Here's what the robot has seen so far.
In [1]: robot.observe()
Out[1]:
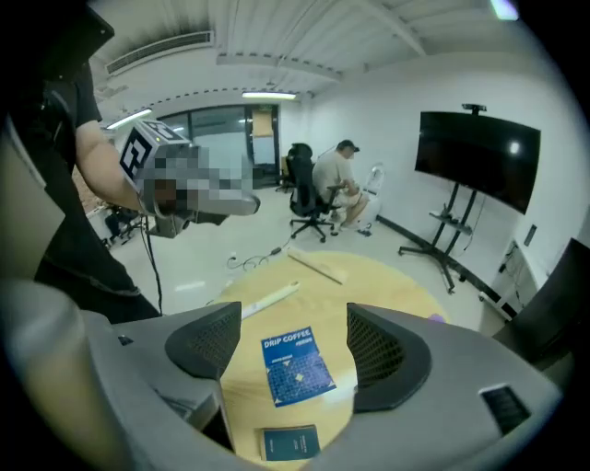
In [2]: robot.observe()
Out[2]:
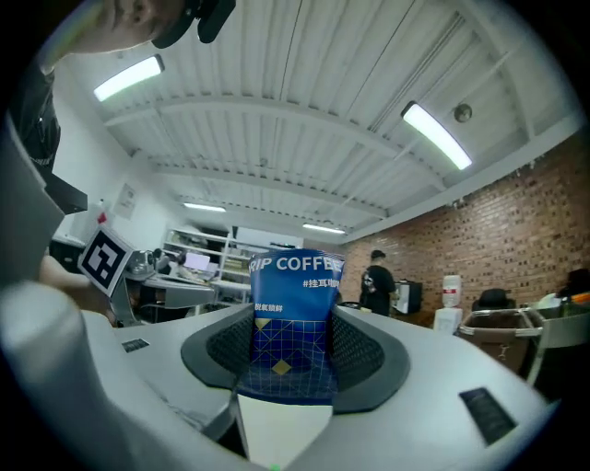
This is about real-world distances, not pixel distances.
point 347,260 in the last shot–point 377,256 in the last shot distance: 387 centimetres
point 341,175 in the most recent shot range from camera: 304 centimetres
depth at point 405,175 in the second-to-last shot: 218 centimetres
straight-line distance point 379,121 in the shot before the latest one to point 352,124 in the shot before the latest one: 84 centimetres
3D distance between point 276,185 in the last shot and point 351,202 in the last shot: 235 centimetres
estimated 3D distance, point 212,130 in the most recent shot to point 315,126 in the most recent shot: 200 centimetres
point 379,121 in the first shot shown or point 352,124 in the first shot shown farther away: Point 352,124 in the first shot shown
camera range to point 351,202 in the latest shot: 402 centimetres
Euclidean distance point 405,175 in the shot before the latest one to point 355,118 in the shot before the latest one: 204 centimetres
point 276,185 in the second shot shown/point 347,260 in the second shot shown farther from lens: Point 347,260 in the second shot shown
